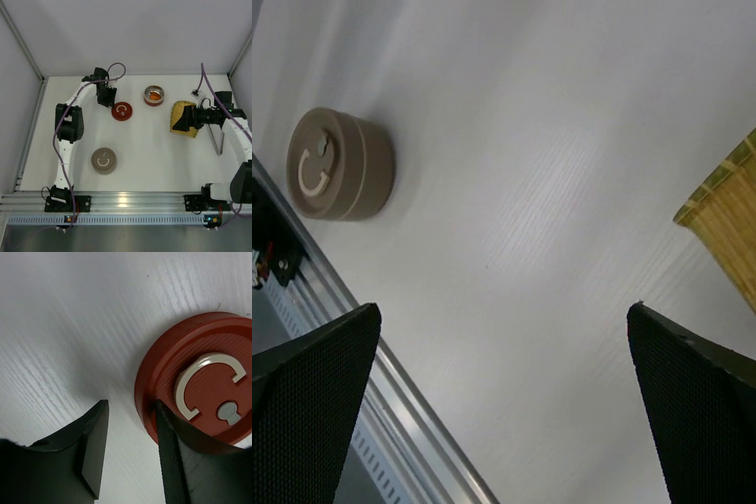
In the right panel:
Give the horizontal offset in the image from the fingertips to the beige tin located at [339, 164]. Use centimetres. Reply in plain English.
The arm's lateral step to align the jaws with the beige tin located at [339, 164] is 16.4 centimeters to the left.

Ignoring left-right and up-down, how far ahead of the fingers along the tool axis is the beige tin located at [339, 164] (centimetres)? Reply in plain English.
The beige tin located at [339, 164] lies ahead of the gripper tips, along the gripper axis, by 24.8 centimeters.

